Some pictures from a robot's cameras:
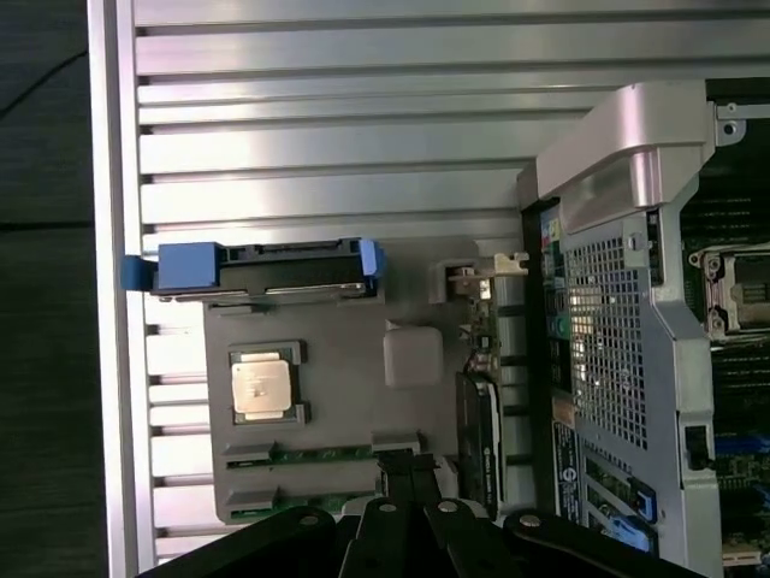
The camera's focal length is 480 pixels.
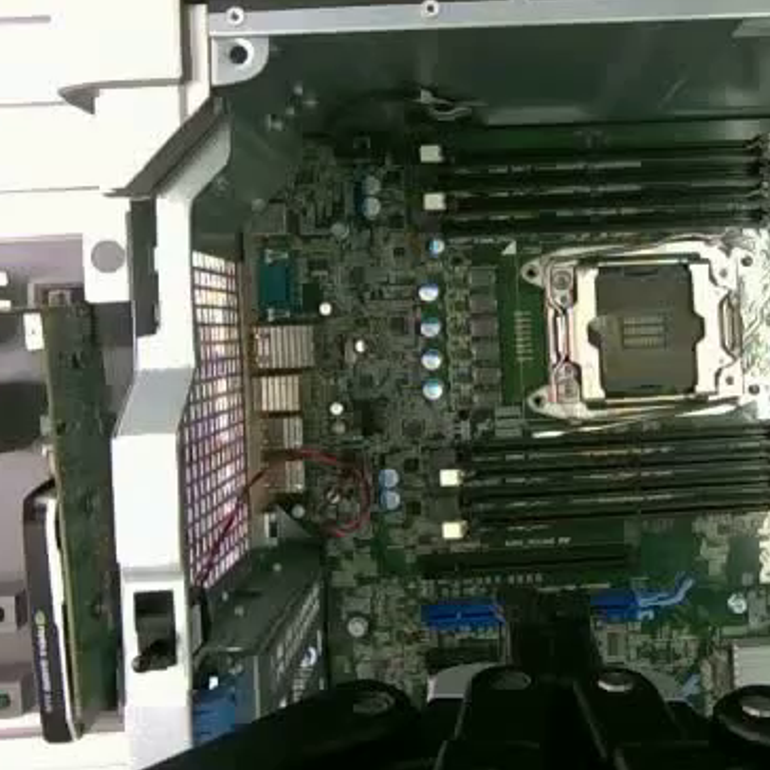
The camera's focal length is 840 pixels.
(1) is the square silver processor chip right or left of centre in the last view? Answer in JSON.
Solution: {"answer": "right"}
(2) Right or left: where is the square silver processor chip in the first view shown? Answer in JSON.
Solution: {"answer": "left"}
